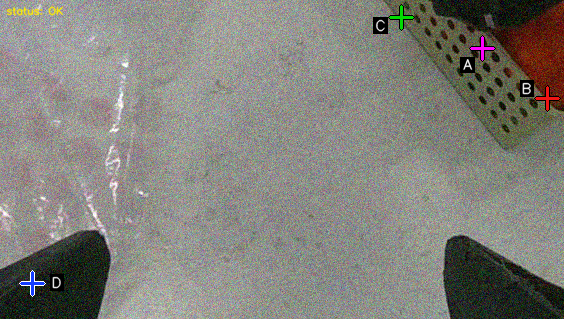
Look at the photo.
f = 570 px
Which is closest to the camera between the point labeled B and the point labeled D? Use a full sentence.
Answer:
Between the point labeled D and the point labeled B, the nearer to the camera turns out to be the point labeled D.
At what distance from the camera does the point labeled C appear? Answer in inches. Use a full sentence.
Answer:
From where the picture was taken, the point labeled C is about 20.0 inches away.
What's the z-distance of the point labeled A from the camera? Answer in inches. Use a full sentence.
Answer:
The distance from the camera to the point labeled A comes out to 16.9 inches.
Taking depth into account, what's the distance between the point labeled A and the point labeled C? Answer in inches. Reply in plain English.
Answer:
Straight-line distance, the point labeled A to the point labeled C: 3.9 inches.
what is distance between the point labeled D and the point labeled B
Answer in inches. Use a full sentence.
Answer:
A straight line from the point labeled D to the point labeled B would be 15.3 inches long.
